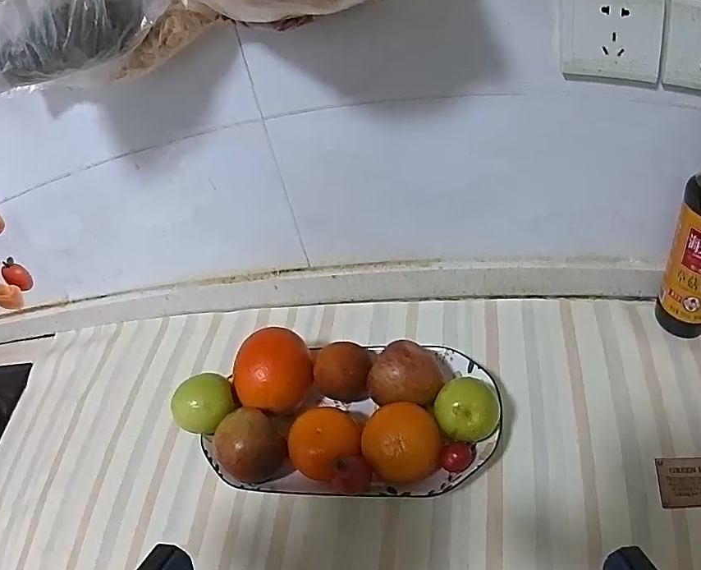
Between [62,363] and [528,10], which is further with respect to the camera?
[62,363]

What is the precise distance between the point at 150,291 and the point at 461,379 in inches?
16.79

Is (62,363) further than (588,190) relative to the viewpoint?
Yes

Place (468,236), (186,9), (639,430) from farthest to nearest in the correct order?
(468,236) → (639,430) → (186,9)

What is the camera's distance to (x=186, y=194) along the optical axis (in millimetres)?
529

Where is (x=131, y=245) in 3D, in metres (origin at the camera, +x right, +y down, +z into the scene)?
(-0.268, -0.059, 0.587)

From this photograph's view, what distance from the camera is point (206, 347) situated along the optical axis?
587 millimetres

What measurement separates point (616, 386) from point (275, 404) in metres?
0.321

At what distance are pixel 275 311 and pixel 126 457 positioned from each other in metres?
0.242

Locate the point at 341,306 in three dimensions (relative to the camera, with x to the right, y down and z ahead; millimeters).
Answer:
(-10, 25, 586)

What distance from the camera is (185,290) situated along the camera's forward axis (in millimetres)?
612

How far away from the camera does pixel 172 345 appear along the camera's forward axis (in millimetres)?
603

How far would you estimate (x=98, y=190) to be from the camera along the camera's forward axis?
53.1 cm

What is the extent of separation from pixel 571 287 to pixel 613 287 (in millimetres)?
49

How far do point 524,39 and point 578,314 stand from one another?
29.4 centimetres

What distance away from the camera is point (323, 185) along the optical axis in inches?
19.87

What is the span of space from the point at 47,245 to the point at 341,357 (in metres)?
0.445

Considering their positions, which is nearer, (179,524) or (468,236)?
(179,524)

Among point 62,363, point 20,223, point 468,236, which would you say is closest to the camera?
point 468,236

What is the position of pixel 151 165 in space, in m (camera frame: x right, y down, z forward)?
(-0.210, -0.136, 0.505)

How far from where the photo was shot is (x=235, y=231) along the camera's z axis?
1.832 feet

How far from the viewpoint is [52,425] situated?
55.1 cm

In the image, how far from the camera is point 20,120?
466 millimetres
